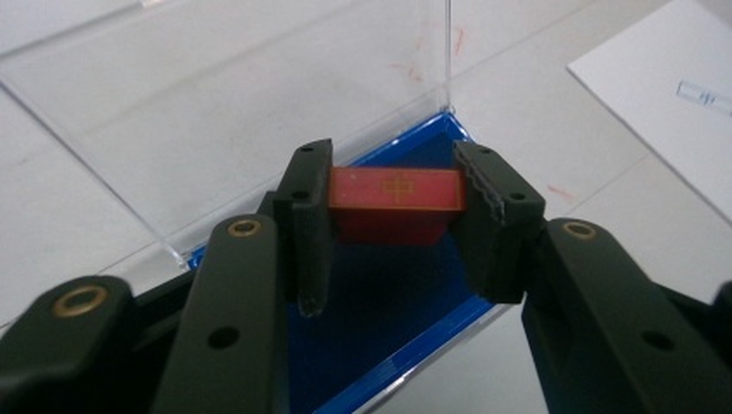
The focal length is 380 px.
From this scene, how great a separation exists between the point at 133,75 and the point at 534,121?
0.211 m

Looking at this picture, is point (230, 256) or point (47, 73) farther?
point (47, 73)

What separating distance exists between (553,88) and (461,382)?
0.159m

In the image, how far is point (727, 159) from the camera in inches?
7.55

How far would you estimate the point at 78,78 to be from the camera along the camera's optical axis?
192 mm

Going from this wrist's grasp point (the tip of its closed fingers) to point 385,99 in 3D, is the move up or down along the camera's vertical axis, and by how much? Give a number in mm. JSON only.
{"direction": "up", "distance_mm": 52}

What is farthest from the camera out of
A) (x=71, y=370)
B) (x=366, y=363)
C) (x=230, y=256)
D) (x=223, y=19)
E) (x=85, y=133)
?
(x=223, y=19)

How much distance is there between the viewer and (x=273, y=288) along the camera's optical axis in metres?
0.061

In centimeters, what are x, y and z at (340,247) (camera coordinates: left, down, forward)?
(1.0, 1.6, 15.2)

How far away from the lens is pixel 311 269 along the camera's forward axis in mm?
84

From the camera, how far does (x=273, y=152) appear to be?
0.183m

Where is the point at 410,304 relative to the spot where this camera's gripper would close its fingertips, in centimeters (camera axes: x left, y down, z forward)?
(-1.2, 4.2, 3.7)

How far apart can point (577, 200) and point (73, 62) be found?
0.876 ft

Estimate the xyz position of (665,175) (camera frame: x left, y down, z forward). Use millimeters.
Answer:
(-151, -16, 187)

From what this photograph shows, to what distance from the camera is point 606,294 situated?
0.060 metres

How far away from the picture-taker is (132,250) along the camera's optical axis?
0.533ft

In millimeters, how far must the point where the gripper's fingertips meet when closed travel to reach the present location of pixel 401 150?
64

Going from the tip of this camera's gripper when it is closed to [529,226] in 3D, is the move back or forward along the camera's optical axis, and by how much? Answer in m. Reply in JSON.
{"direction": "back", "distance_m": 0.027}

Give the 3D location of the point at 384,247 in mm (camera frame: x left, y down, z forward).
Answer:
(-7, 16, 153)

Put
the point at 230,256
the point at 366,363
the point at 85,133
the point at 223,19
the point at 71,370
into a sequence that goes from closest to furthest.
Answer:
the point at 71,370, the point at 230,256, the point at 366,363, the point at 85,133, the point at 223,19

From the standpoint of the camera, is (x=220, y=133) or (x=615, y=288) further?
(x=220, y=133)

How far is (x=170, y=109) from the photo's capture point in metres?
0.188

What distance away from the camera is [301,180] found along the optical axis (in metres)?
0.087

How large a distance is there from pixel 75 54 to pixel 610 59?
0.295 meters

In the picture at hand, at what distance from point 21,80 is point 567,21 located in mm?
301

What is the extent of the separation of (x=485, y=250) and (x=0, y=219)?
0.205 m

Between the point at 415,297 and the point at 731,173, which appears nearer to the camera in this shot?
the point at 415,297
